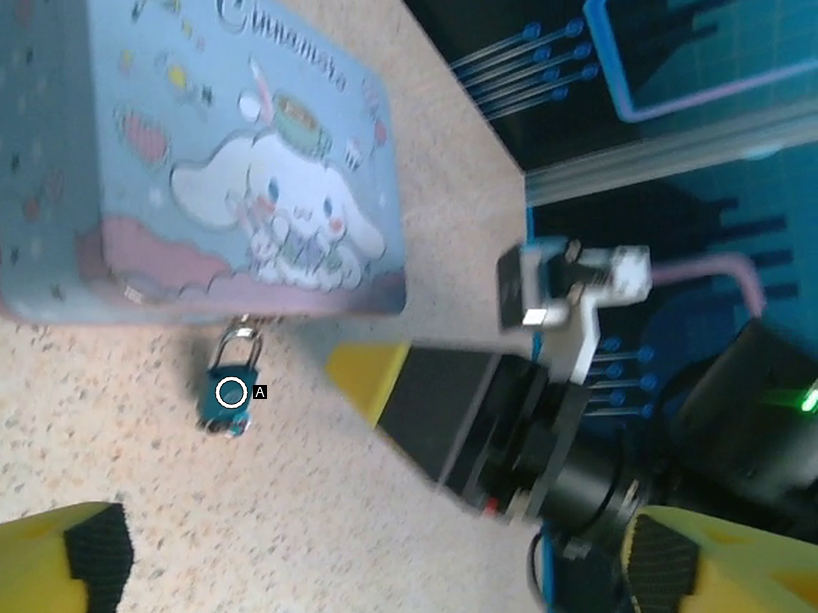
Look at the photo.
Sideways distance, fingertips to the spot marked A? Left 6.4cm.
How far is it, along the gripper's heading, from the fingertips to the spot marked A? 13.8cm.
